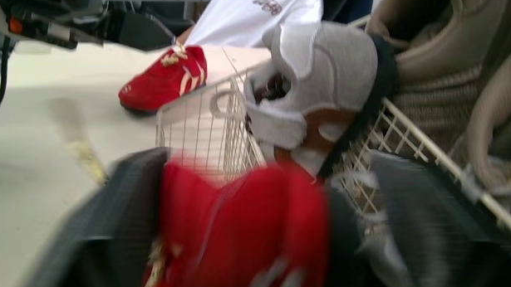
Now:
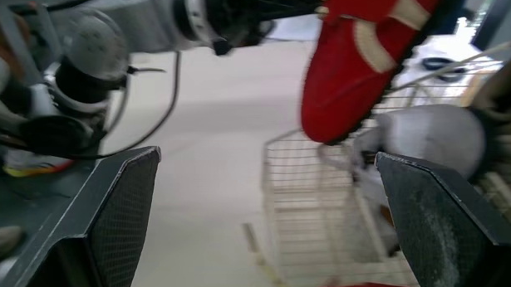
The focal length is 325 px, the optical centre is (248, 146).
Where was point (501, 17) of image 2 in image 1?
hidden
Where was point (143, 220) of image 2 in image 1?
on the gripper
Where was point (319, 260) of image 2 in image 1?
hidden
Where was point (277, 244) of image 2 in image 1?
hidden
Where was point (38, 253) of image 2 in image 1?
on the gripper
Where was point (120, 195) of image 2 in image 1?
on the gripper
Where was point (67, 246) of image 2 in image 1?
on the gripper
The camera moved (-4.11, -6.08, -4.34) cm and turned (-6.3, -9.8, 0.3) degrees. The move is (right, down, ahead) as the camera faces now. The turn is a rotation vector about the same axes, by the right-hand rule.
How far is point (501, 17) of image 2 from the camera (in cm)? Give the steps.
In image 1: hidden, so can't triangulate
Depth ≈ 83.5 cm
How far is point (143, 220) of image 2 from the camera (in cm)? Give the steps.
In image 1: it moves with the camera, so can't triangulate
Depth ≈ 8.6 cm
